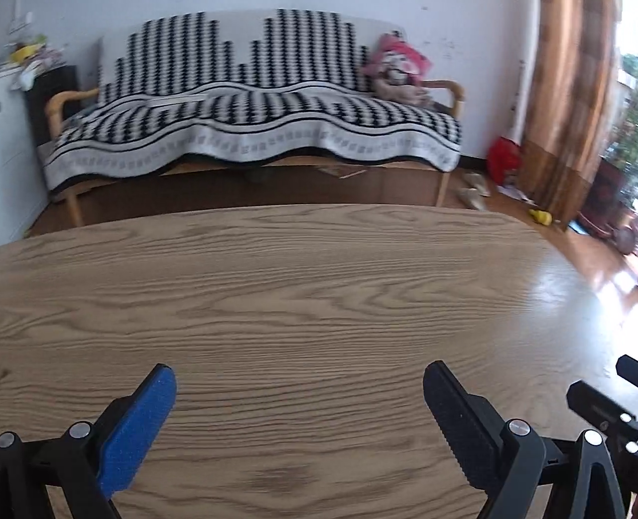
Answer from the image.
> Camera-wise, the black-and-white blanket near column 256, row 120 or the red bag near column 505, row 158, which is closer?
the black-and-white blanket
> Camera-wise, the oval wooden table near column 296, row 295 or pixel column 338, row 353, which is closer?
pixel column 338, row 353
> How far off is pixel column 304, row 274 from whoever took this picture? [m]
0.352 meters
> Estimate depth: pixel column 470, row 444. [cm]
6.8 centimeters
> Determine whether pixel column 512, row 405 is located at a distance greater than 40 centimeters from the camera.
no
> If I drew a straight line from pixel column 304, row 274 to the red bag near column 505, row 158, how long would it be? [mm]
2317 millimeters
